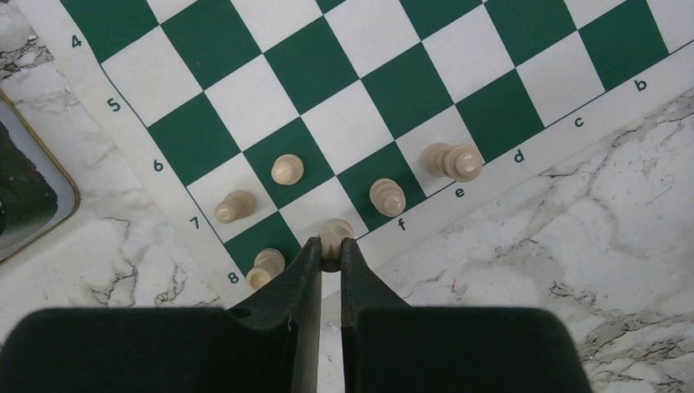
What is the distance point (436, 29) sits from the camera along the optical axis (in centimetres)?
18.3

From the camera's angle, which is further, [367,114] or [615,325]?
[615,325]

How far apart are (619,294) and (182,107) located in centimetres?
27.1

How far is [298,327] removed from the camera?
6.5 centimetres

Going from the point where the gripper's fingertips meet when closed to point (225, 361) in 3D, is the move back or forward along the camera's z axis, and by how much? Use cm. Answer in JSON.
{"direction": "back", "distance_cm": 11.2}

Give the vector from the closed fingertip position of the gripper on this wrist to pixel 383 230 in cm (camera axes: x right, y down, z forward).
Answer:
(2.6, -0.2, 5.1)

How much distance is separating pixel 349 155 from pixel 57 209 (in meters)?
0.154

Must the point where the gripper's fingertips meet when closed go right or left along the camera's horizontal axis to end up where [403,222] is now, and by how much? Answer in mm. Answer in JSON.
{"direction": "right", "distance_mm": 37}

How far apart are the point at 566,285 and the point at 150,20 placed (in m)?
0.272

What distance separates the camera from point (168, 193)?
19.4 centimetres

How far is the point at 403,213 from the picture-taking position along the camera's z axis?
0.652ft

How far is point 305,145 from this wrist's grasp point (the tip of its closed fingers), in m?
0.066

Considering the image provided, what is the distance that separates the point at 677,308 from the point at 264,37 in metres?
0.284

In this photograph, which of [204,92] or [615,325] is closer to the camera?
[204,92]

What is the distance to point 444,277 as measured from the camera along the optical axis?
0.205 metres

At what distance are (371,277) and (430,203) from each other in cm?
10.8

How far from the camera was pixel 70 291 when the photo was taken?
0.664 feet

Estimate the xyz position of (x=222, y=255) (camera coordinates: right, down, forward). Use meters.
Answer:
(-0.072, 0.031, 0.200)

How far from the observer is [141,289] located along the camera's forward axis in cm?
20.3

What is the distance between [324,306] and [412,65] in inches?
5.62

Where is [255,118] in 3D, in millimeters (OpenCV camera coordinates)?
(-50, -44, 188)

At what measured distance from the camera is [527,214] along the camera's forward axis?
0.200 meters

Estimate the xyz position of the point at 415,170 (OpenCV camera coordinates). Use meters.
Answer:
(0.035, -0.016, 0.194)

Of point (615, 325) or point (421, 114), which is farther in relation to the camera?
point (615, 325)

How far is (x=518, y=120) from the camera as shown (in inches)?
7.52
